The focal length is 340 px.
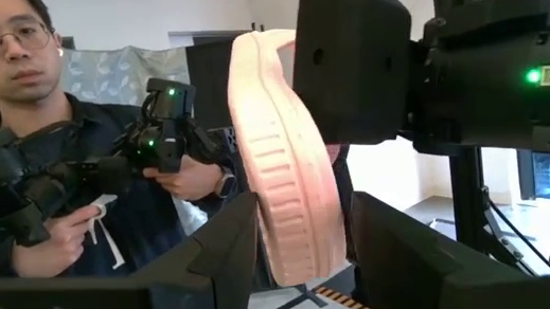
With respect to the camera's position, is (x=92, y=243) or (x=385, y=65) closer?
(x=385, y=65)

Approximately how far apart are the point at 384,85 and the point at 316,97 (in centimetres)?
2.9

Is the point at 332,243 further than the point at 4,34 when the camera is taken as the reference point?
No

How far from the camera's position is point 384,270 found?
8.2 centimetres

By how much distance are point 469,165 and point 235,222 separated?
49.5cm

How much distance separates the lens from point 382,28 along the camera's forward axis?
13.1cm

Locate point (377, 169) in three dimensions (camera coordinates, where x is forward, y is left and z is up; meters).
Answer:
(3.078, -0.922, -0.136)

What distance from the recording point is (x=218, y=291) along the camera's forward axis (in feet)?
0.201

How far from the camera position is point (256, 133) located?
11.4 cm

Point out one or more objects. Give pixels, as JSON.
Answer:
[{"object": "person", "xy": [25, 146]}]

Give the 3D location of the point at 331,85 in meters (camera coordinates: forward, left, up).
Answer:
(0.129, -0.021, 0.026)

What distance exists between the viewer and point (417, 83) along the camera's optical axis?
0.529 ft

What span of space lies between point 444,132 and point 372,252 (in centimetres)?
9.5

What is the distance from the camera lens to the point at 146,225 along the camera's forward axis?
683 mm

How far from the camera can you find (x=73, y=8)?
2.282 m

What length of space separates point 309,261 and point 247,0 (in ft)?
10.324

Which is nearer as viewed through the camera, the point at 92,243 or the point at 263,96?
the point at 263,96

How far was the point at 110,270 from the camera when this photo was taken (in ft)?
2.066
